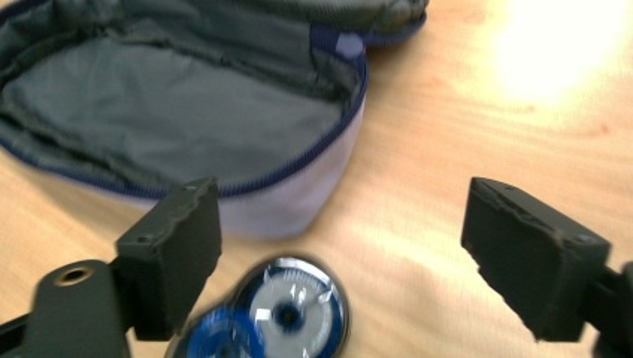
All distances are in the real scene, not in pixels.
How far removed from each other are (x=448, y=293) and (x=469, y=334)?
1.6 cm

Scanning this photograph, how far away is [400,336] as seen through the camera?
128 millimetres

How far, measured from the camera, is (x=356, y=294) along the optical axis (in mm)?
137

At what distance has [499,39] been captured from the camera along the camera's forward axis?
0.190 metres

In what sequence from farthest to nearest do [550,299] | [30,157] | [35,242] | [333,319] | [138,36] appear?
[138,36] > [35,242] > [30,157] > [333,319] > [550,299]

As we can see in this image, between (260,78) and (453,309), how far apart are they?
0.153 meters

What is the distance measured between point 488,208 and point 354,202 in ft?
0.252

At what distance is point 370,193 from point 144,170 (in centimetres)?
11.4

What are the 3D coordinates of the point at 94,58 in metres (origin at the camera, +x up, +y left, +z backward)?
(0.080, 0.145, -0.212)

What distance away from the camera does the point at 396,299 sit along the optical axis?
0.439 ft

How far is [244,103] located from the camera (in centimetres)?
18.2

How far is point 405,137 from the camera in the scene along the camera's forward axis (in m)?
0.167

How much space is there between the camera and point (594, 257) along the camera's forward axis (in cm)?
6.2

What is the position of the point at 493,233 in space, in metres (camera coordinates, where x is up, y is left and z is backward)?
(-0.014, -0.045, -0.082)

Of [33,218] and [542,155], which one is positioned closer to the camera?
[542,155]

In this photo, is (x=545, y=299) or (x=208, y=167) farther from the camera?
(x=208, y=167)

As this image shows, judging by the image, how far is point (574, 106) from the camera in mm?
163

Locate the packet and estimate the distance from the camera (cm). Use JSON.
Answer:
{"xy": [288, 309], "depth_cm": 12.5}
